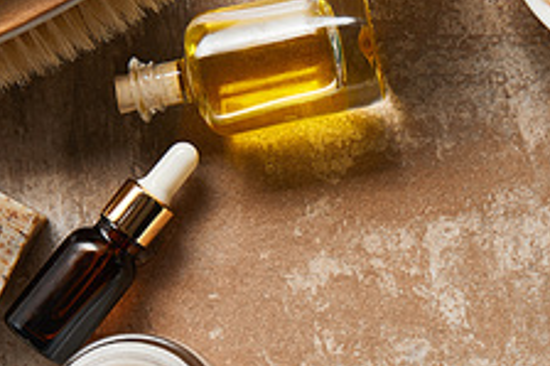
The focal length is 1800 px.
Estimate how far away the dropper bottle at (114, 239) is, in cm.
66.1
